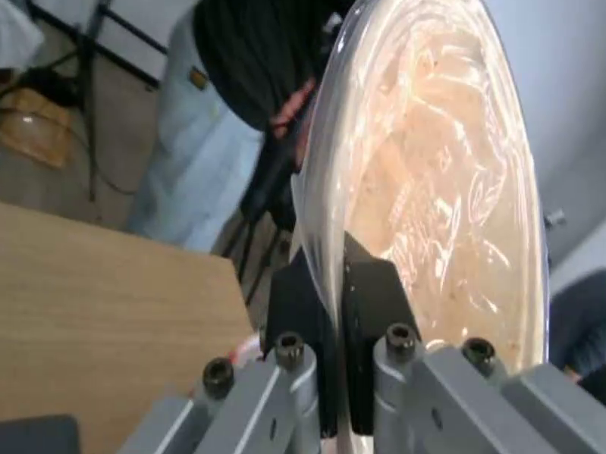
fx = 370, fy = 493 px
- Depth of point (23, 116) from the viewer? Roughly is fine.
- 183 centimetres
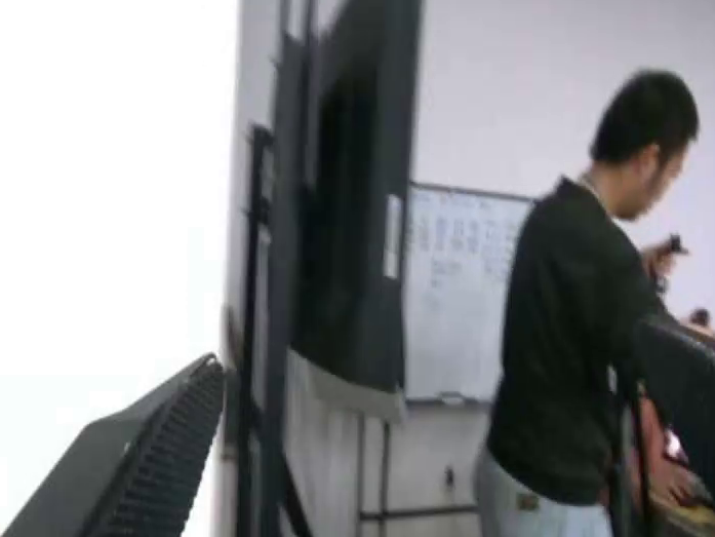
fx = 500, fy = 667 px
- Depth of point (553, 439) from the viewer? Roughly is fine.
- 124 centimetres
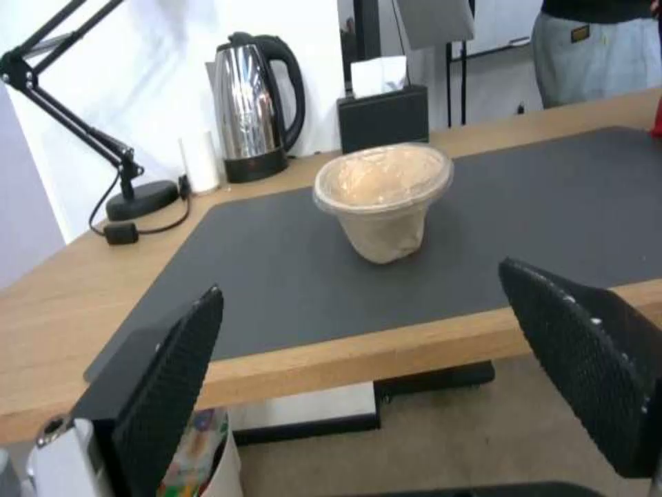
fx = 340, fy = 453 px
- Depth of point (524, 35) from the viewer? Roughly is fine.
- 267 centimetres
